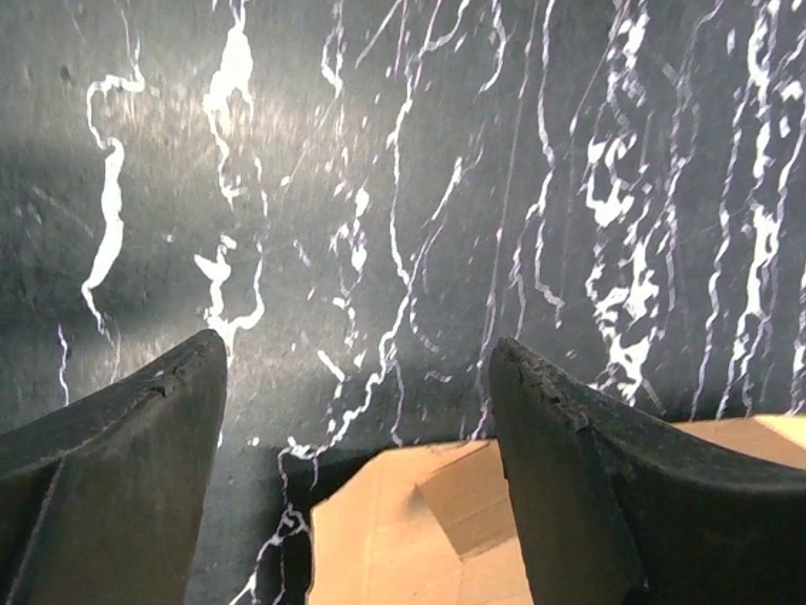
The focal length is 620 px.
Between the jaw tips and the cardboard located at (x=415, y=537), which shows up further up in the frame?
In the frame, the jaw tips appear further up.
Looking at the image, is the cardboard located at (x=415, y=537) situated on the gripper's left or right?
Hmm, right.
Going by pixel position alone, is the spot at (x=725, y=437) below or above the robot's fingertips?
In the picture, the spot at (x=725, y=437) is below the robot's fingertips.
